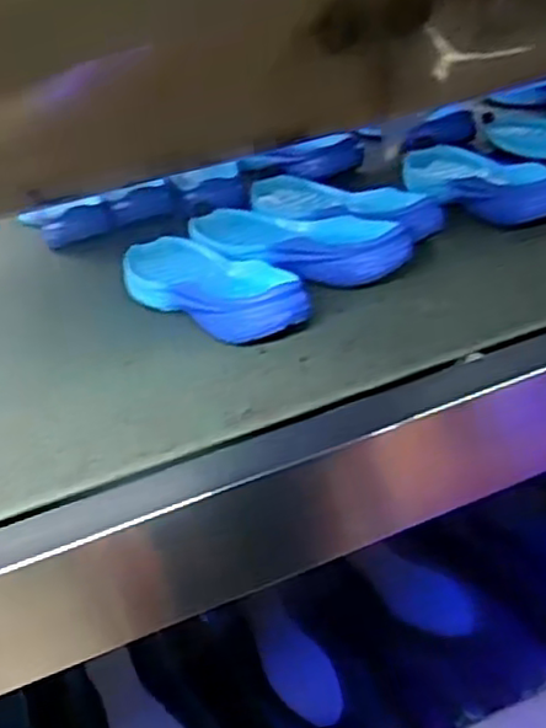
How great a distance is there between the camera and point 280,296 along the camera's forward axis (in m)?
0.672

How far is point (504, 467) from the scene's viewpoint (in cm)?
97.4

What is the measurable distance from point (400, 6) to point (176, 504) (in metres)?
0.322

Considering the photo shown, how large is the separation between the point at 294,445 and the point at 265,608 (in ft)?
1.380

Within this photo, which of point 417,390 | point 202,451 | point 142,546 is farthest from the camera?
point 142,546

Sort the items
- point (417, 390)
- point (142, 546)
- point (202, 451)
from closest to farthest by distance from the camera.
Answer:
point (202, 451) → point (417, 390) → point (142, 546)

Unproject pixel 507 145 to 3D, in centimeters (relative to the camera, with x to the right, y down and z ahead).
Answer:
(29.0, -26.5, 113.6)

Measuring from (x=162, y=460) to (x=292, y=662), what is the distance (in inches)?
17.83

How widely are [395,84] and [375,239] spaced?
453mm

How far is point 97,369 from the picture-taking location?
647mm

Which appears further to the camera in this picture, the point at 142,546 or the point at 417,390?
the point at 142,546

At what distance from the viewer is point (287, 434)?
21.96 inches

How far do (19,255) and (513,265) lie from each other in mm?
520

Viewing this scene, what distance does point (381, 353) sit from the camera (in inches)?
24.91

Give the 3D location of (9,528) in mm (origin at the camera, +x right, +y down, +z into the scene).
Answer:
(-166, 102, 467)

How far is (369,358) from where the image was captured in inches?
24.74

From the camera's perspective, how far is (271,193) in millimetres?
963

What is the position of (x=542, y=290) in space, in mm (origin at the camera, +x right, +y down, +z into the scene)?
(223, -54, 728)

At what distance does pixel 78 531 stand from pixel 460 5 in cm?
33.9

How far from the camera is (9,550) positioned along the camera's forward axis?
1.504 ft

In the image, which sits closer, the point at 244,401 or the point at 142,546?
the point at 244,401

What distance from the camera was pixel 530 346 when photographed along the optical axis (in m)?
0.639

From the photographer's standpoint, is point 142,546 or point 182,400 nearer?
point 182,400
